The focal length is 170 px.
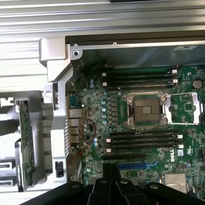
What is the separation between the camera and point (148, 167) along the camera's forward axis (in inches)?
13.67

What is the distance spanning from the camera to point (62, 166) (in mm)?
206

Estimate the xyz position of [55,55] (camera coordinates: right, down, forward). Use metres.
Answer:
(-0.060, -0.060, 0.212)

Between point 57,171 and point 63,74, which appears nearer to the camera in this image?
point 57,171

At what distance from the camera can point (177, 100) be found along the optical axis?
14.60 inches

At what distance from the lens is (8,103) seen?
0.825 ft

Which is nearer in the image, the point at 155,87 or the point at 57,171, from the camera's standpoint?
the point at 57,171

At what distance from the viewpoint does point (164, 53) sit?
0.283 metres

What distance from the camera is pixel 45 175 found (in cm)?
37.0

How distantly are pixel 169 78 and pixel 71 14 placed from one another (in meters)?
0.265

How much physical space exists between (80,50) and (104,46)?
0.106 ft

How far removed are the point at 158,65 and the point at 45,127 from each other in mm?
282

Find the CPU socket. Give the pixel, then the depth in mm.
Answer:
[147, 110], 366 mm

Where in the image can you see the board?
(181,106)

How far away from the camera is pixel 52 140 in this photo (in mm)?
206

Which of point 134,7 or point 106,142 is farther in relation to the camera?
point 134,7

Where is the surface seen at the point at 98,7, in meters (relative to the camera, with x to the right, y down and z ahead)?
(-0.010, -0.221, 0.391)

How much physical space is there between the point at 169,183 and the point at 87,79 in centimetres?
28.2

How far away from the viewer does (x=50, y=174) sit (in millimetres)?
370
